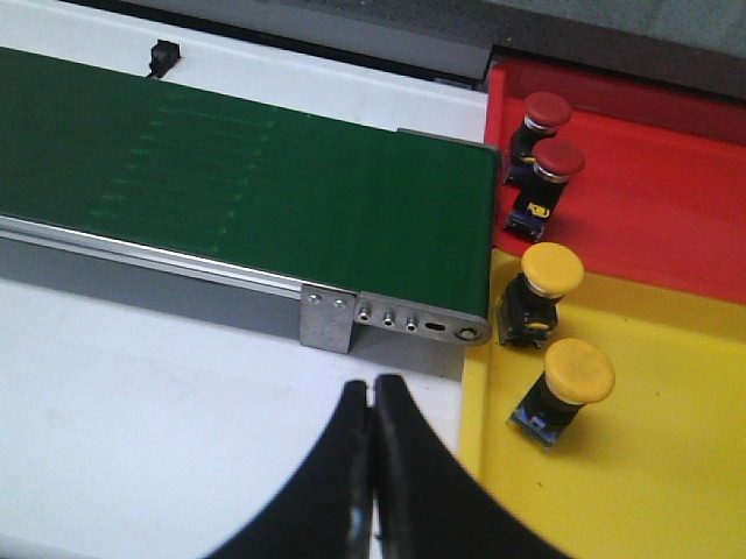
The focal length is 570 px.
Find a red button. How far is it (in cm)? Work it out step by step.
Pixel: (548, 110)
Opposite edges: (526, 110), (570, 110)
Span in the image = 570 - 526 = 44 px
Physical span ≈ 3.4 cm
Depth = focal length × physical span / span in the image = 570 × 3.4 / 44 = 44.0 cm
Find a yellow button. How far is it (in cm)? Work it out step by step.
Pixel: (578, 369)
Opposite edges: (544, 370), (613, 370)
Span in the image = 613 - 544 = 69 px
Physical span ≈ 3.7 cm
Depth = focal length × physical span / span in the image = 570 × 3.7 / 69 = 30.6 cm
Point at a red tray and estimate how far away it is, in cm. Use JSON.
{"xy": [654, 209], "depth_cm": 49.6}
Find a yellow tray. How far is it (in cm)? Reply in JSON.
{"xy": [644, 478], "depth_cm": 35.0}
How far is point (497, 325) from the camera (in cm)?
40.3
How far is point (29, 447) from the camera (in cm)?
32.6
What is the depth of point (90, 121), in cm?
39.0
